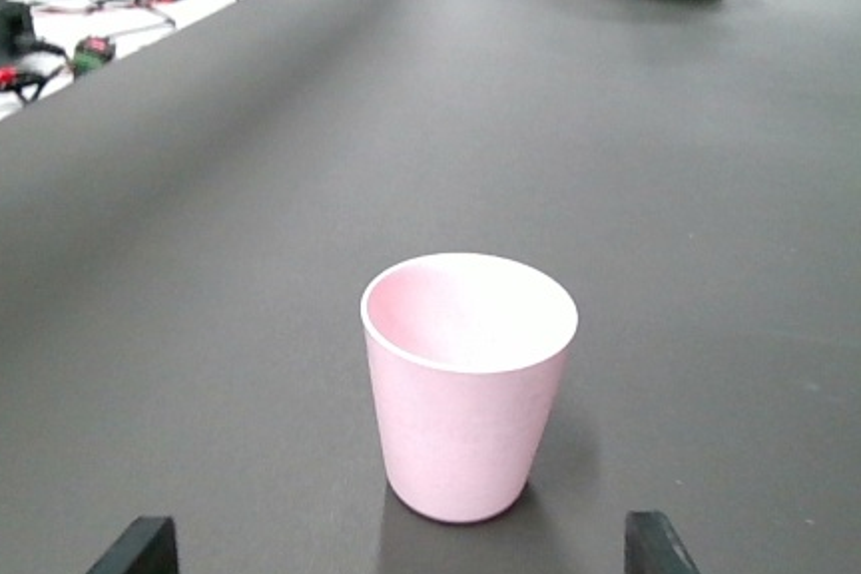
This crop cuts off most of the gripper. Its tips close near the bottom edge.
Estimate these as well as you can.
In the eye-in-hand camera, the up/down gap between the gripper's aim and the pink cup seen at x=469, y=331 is 2.7 cm up.
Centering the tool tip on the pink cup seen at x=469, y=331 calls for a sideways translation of 1.6 cm right.
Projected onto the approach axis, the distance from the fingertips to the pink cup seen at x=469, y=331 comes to 14.9 cm.
